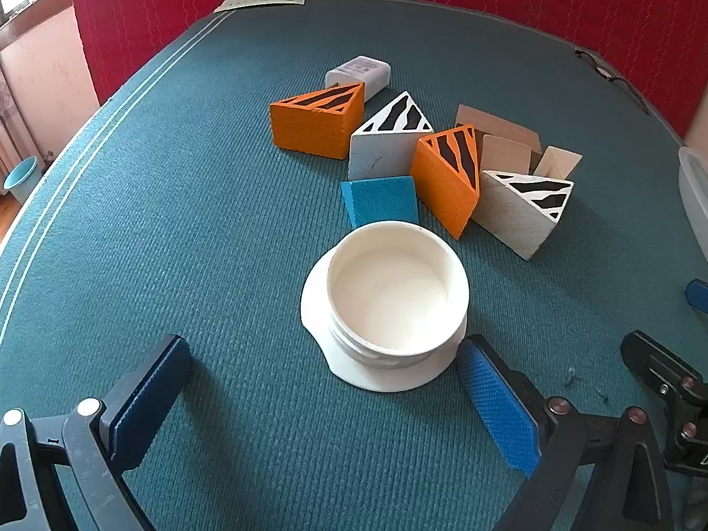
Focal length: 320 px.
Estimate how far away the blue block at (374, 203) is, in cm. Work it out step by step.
Actual size ≈ 3.1 cm
Edges: (345, 206), (415, 199)
Apparent size = √((415 - 345)² + (206 - 199)²) = 70 px
Distance = focal length · actual size / apparent size = 320 · 3.1 / 70 = 14.2 cm
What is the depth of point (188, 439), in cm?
9.1
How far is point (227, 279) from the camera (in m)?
0.129
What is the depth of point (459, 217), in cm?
13.1
